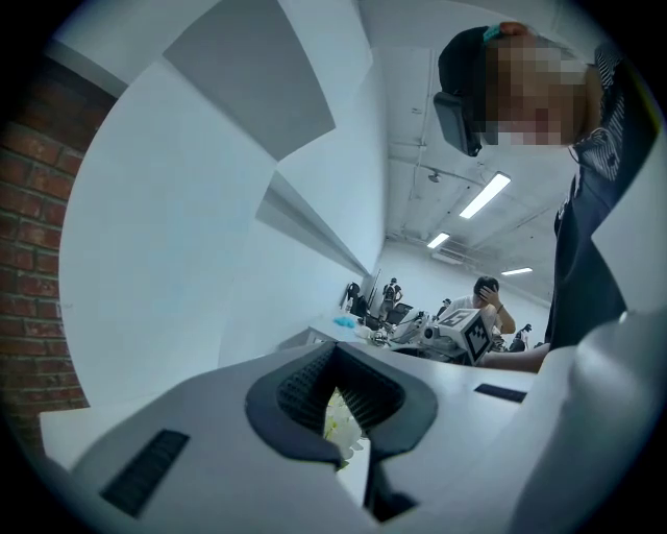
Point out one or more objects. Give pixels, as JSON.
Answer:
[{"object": "seated person", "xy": [485, 304]}]

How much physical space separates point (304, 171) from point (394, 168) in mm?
2289

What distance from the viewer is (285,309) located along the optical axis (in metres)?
1.108

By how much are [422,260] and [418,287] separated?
889 millimetres

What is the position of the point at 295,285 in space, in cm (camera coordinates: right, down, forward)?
(-28.7, 13.7, 115.1)

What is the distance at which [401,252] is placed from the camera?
15.489ft

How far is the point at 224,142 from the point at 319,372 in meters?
0.438

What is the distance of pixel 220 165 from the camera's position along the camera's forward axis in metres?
0.266

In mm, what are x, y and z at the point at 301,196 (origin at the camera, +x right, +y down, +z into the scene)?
(-132, -289, 609)

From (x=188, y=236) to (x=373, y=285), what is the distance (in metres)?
4.539

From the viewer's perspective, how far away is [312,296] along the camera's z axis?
1499 mm

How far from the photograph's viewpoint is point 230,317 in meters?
0.658

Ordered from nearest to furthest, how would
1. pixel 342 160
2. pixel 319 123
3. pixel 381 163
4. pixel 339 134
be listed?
pixel 319 123 → pixel 339 134 → pixel 342 160 → pixel 381 163

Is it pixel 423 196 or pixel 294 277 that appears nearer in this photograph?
pixel 294 277

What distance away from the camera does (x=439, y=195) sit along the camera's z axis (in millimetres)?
2533

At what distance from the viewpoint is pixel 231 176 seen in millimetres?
303

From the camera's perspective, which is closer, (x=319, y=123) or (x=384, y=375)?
(x=384, y=375)

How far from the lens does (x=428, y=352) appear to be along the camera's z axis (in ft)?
0.681
